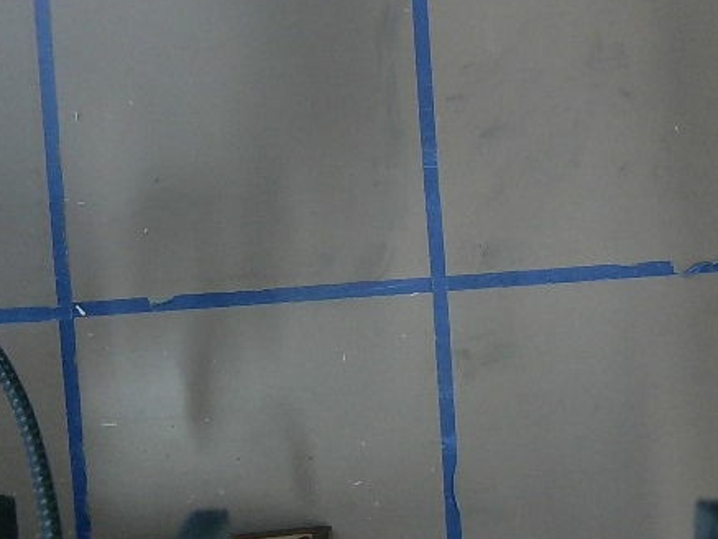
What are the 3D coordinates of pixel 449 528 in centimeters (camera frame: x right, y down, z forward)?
(6.0, 17.1, 50.7)

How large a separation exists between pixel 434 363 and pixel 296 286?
10.3 cm

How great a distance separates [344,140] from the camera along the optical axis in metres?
0.492

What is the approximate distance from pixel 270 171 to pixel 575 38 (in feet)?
0.706

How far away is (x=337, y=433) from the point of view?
1.657 feet

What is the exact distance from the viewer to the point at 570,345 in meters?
0.495

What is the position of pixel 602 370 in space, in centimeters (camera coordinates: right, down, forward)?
(15.9, 6.6, 49.5)

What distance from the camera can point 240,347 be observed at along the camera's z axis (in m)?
0.504

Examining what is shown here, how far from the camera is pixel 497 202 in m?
0.491

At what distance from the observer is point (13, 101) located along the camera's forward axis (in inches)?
19.64

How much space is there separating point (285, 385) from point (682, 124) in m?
0.310

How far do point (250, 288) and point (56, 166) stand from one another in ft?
0.482

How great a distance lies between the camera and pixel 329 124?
19.36 inches

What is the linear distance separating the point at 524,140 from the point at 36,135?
314 mm

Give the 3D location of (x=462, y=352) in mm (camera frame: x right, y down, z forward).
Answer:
(68, 54, 498)

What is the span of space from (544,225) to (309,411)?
195 millimetres

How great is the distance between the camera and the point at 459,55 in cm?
48.5

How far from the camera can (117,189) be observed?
0.500 metres
